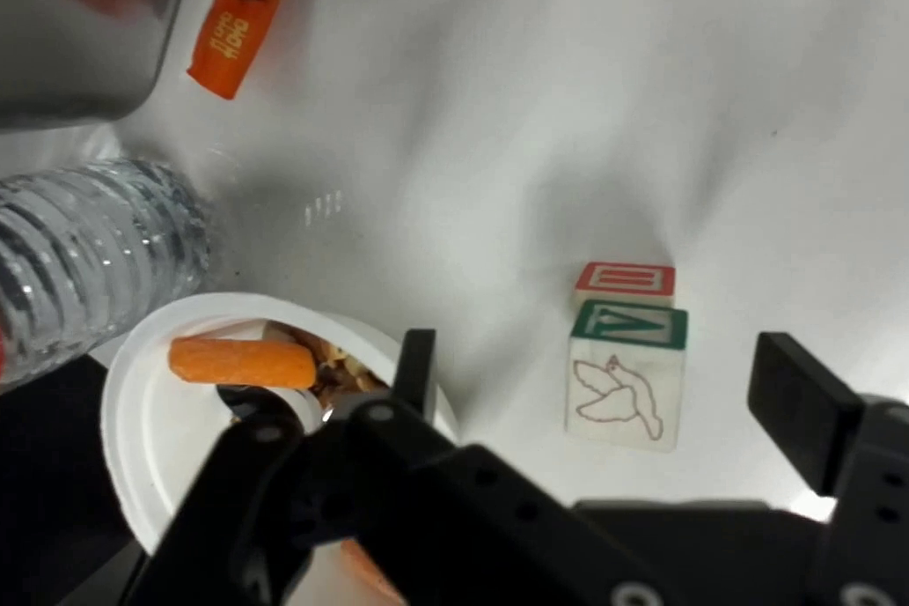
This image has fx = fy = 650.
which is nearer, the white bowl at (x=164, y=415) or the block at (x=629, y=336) the block
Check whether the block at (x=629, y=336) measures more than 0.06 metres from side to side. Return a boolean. false
